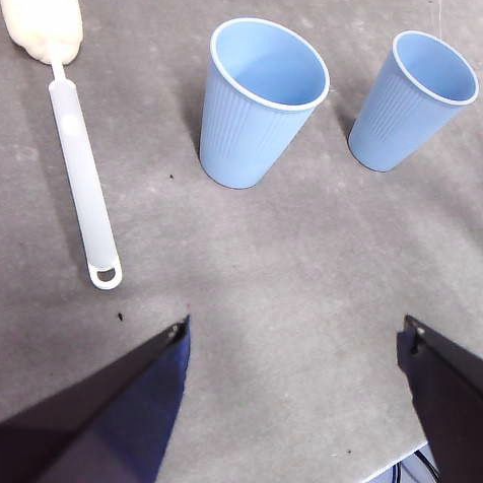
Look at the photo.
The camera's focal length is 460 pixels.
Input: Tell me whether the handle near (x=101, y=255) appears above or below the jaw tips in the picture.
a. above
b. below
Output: a
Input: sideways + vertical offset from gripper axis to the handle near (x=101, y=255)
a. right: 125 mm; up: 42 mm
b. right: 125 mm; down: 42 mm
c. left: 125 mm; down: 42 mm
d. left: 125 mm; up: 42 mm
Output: c
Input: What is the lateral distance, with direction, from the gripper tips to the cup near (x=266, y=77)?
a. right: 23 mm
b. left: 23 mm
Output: b
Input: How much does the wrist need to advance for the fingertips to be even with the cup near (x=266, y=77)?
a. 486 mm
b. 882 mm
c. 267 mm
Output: c
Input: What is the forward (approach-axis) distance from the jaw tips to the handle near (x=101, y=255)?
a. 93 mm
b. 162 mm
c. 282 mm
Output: b
